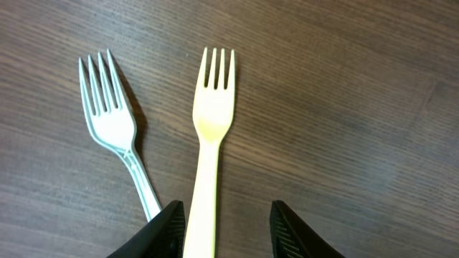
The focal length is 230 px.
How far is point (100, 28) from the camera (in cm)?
14.4
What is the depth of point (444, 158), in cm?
16.8
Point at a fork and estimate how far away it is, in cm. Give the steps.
Location: (112, 126)
Edges: (99, 143), (136, 133)
Span in pixels = √((136 − 99)² + (143 − 133)²) = 38 px
Real span ≈ 2.3 cm
Distance = focal length × real span ÷ span in pixels = 230 × 2.3 ÷ 38 = 13.9 cm
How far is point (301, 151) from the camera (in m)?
0.162
